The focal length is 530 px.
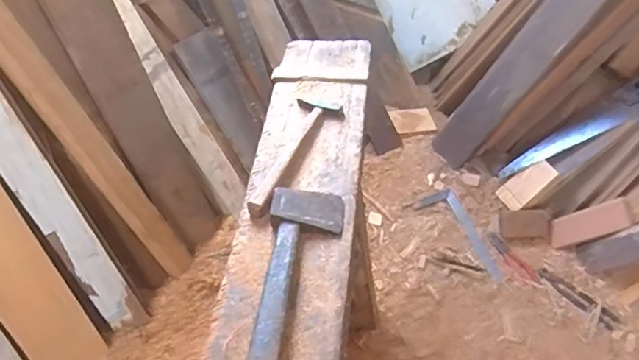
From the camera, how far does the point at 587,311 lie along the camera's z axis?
52.14 inches

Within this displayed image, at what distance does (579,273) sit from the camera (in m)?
1.38

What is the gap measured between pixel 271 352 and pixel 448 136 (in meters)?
1.08

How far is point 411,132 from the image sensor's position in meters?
1.67

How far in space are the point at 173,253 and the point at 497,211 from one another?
2.892 ft

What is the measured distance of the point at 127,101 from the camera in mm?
1131

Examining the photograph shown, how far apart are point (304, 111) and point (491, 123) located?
0.74 metres

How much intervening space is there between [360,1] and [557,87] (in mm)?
619

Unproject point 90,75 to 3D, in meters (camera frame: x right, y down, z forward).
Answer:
(-0.454, -0.208, 1.076)

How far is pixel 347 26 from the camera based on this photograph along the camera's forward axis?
1565 mm

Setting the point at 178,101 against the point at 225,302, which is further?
the point at 178,101

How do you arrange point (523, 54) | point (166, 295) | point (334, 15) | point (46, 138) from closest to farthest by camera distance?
1. point (46, 138)
2. point (166, 295)
3. point (523, 54)
4. point (334, 15)

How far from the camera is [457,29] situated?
1756mm

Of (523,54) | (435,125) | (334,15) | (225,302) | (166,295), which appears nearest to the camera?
(225,302)

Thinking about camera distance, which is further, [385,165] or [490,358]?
[385,165]

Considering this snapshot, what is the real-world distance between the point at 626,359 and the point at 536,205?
0.44 m

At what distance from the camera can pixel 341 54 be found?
1.13 metres

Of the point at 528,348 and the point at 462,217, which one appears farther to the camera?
the point at 462,217

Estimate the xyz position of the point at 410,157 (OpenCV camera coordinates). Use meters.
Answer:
(0.279, -0.070, 1.618)

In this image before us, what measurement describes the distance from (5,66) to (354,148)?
59.5cm

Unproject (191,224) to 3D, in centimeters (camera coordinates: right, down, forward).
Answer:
(-31.6, 11.1, 133.6)

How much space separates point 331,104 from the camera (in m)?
0.99

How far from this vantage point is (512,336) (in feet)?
4.30
